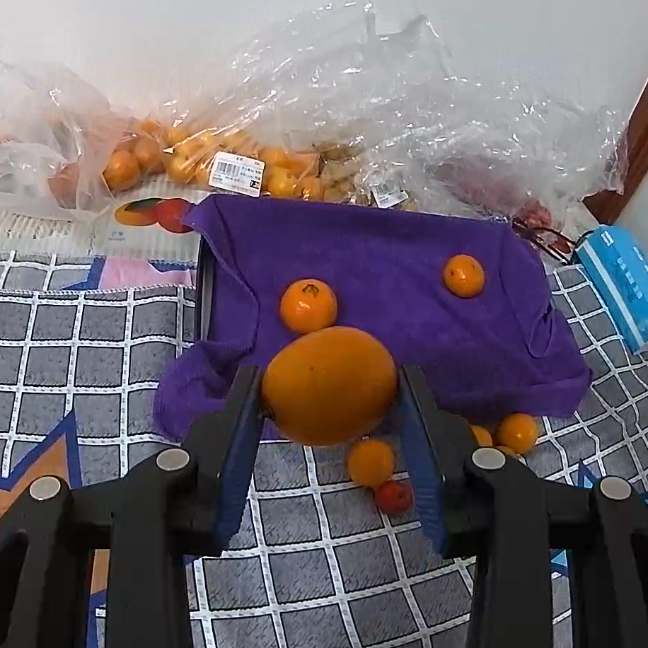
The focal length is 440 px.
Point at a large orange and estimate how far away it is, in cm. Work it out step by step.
Pixel: (330, 386)
Endpoints: (268, 411), (393, 361)
Apparent span = sqrt((393 - 268)^2 + (411 - 361)^2) = 135 px
True span ≈ 3.5 cm
Distance = focal length * true span / apparent span = 440 * 3.5 / 135 = 11.4 cm
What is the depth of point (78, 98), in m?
0.30
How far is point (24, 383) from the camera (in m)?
0.25
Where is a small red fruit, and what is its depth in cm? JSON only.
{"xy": [392, 498], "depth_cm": 24.9}
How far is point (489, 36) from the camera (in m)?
0.47
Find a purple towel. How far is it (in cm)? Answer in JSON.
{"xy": [495, 354], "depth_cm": 36.8}
